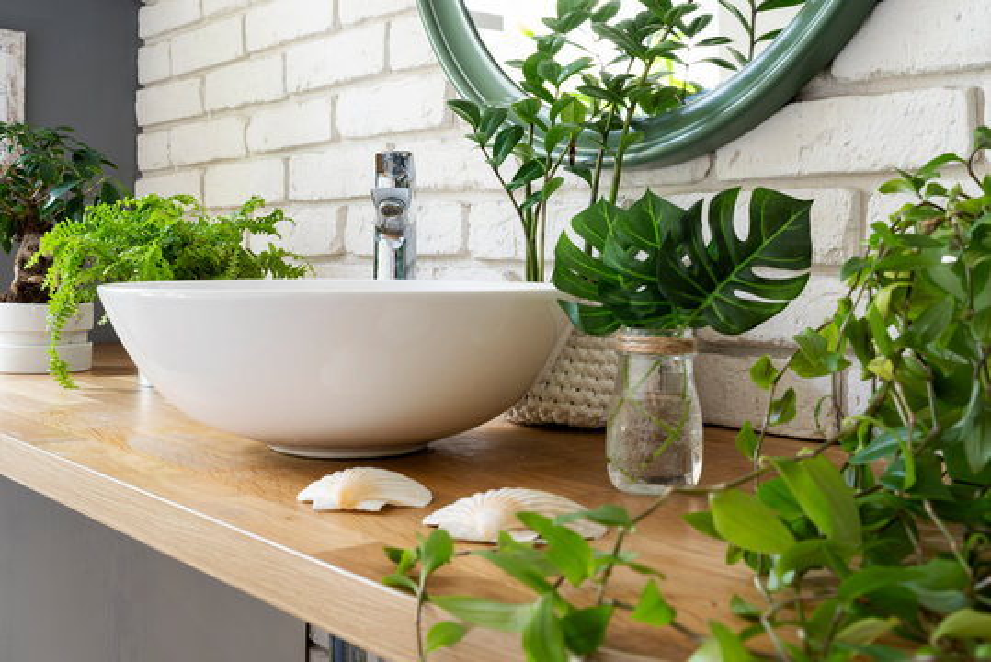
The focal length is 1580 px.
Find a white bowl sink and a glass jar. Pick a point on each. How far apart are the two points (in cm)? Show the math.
White bowl sink: at (339, 357), depth ≈ 130.0 cm
Glass jar: at (653, 414), depth ≈ 126.3 cm
Offset in the image plane ≈ 25.9 cm
Depth offset = 130.0 - 126.3 = 3.7 cm
Distance = √(offset in the image plane² + depth offset²) = √(25.9² + 3.7²) = 26.2 cm
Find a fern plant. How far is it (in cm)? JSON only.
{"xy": [157, 251], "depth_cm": 179.1}
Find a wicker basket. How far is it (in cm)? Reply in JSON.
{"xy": [572, 387], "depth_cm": 158.7}
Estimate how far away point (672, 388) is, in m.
1.264
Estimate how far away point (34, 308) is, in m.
2.008
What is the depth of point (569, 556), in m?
0.925
